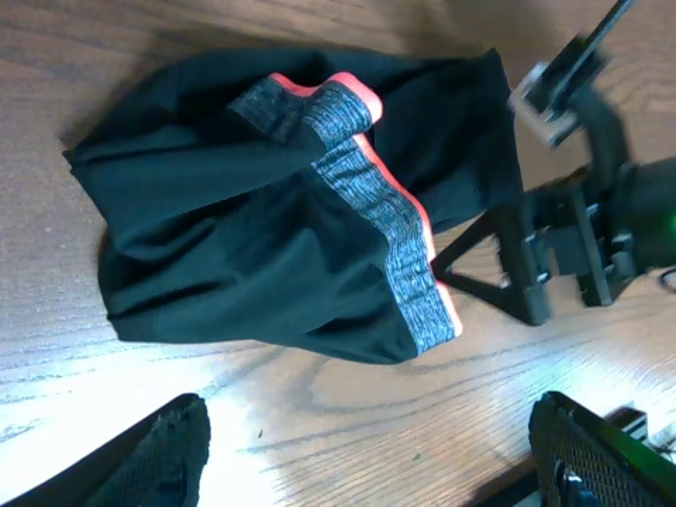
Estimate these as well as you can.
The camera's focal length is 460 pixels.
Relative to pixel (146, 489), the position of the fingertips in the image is higher.
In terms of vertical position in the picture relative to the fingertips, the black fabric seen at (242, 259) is further up.
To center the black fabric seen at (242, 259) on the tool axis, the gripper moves 7 cm left and 5 cm down.
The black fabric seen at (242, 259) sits 26 cm from the camera.
